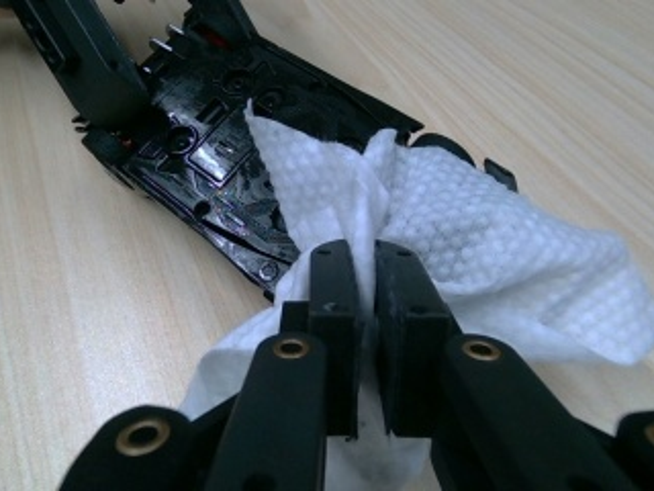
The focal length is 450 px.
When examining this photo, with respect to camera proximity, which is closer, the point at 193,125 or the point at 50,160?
the point at 193,125

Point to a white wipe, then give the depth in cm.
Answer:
(483,246), 9.5 cm

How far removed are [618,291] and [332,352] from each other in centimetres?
6.7

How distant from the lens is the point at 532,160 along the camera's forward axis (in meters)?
0.181

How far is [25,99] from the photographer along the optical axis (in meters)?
0.198

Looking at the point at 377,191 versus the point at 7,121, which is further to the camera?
the point at 7,121

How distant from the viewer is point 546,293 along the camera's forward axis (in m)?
0.097

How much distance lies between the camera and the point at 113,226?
157 millimetres

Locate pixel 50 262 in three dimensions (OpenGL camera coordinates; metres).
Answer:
(-0.094, -0.006, -0.147)

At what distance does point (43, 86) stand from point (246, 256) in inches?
6.27

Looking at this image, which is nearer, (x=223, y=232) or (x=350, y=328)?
(x=350, y=328)

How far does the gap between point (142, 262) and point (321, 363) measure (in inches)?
4.14

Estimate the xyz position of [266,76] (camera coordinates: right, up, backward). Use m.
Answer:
(-0.021, 0.058, -0.151)

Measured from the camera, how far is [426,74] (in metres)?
0.214

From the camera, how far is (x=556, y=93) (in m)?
0.207

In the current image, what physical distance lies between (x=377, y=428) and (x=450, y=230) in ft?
0.143

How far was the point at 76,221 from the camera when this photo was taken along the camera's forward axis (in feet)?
0.516

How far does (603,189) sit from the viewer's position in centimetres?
17.3
